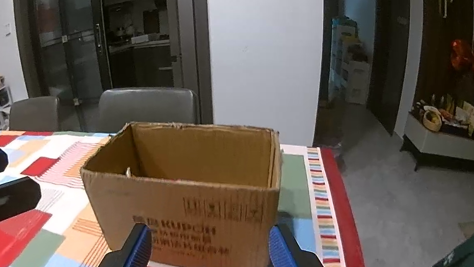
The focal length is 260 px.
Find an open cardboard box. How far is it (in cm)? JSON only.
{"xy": [189, 205], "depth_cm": 25.9}
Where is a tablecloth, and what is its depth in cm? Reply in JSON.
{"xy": [20, 239], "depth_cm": 36.2}
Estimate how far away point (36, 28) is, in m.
1.466
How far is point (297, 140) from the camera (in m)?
1.418
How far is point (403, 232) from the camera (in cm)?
115.6
